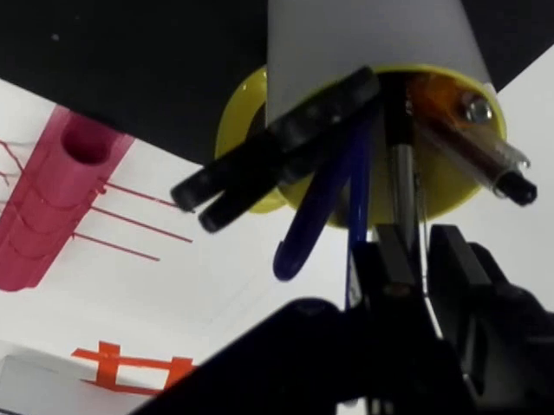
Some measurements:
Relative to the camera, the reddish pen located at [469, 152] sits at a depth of 17.3 centimetres.
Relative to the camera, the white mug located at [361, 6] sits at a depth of 19.3 centimetres.
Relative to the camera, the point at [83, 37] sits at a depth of 28.2 centimetres.
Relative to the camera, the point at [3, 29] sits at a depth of 28.1 centimetres.
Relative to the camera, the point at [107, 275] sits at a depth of 44.5 centimetres.
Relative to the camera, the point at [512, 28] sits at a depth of 27.0 centimetres.
